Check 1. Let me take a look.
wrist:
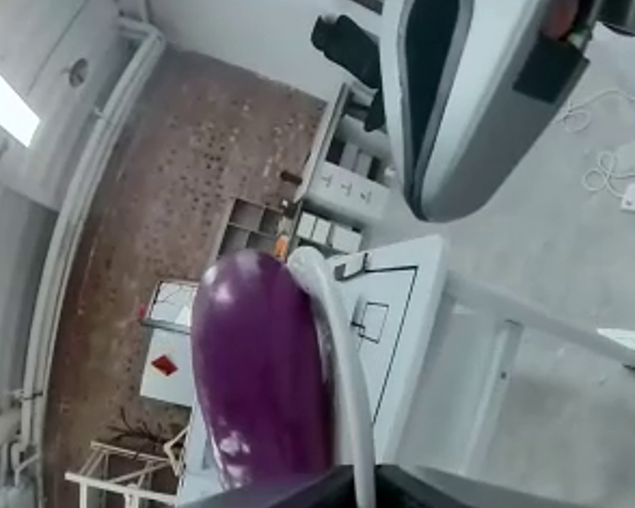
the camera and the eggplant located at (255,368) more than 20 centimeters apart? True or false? False
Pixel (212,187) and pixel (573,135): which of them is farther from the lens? Pixel (212,187)
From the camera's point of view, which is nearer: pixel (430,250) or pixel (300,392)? Pixel (300,392)
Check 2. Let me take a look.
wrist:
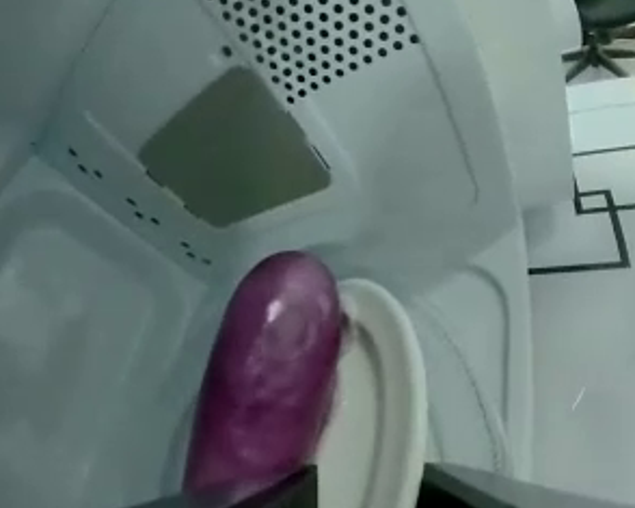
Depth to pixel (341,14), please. 10 centimeters
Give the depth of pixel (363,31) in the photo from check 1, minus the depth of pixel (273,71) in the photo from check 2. 230 centimeters
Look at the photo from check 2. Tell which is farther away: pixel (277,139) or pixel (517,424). Pixel (277,139)
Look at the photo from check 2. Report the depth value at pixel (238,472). 10 centimeters
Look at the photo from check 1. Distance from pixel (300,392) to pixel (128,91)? 356 centimeters
